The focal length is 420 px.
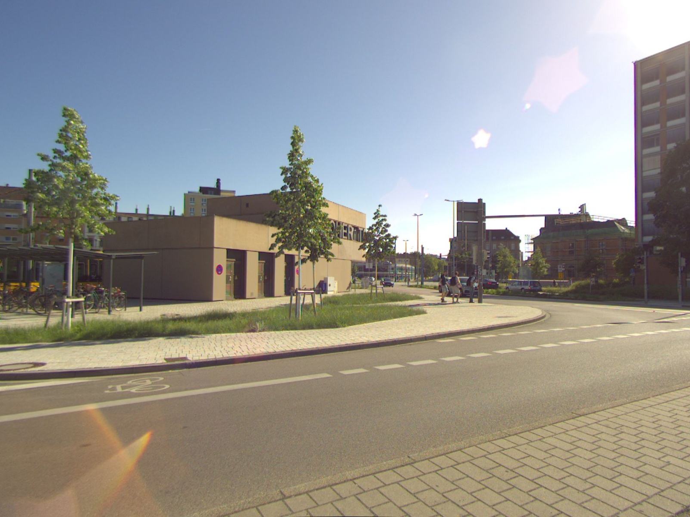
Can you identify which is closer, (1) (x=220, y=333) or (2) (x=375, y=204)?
(1) (x=220, y=333)

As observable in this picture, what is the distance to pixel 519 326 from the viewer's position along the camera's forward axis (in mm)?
11863

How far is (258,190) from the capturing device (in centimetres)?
3310

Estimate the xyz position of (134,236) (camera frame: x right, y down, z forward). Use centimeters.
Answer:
(-1274, -127, 2578)

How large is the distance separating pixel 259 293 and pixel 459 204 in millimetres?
13767

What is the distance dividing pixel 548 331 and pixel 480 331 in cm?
167

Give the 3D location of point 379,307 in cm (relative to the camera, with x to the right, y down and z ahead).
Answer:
(131, 177, 1601)

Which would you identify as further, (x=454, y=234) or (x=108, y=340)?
(x=454, y=234)

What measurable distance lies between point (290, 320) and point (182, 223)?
47.9 feet

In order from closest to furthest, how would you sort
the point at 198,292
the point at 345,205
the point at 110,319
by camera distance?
the point at 110,319, the point at 198,292, the point at 345,205

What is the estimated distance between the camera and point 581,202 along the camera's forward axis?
2856 cm

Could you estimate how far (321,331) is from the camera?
10631 millimetres

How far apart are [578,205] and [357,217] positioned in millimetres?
19574

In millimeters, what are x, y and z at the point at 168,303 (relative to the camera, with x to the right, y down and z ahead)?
(-8563, 2083, 20661)

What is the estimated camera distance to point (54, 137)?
36.9ft

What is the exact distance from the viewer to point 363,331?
1049cm

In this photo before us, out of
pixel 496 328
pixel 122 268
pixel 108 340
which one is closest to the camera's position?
pixel 108 340

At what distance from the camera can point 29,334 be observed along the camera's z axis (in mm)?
10113

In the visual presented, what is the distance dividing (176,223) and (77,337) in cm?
1507

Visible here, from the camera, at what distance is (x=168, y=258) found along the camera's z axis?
80.5 ft

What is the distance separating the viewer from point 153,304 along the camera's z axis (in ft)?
65.8

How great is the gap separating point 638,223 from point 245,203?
7025cm
